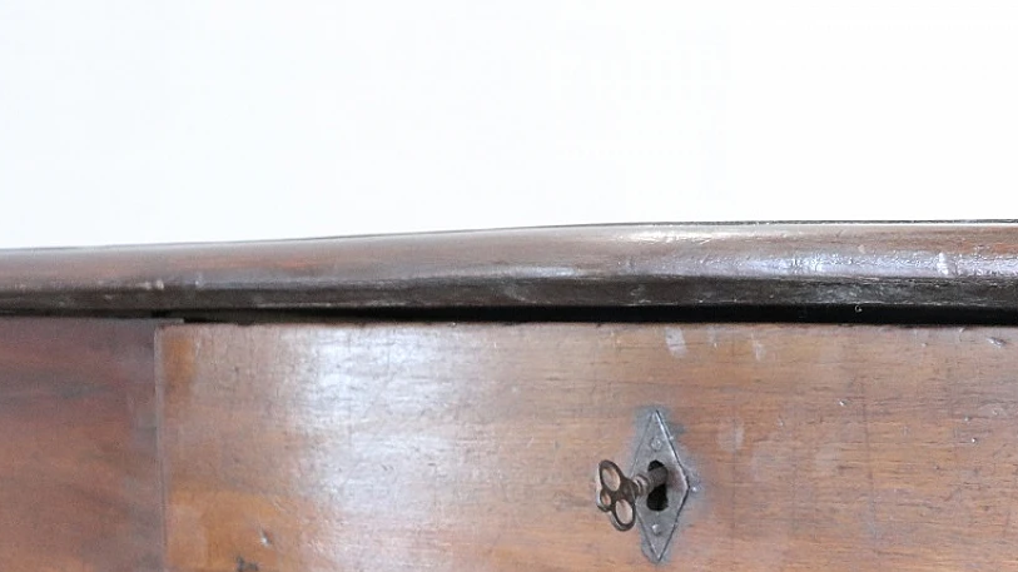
At what distance from the camera does the metal hardware at (646, 487) appear?
Answer:
About 97.6 cm from the camera.
How long is it, the metal hardware at (646, 487)?
Answer:
Looks like 6.1 cm.
What's the distance to the drawer front at (845, 487) from the camera position?
Answer:
Around 95.6 cm.
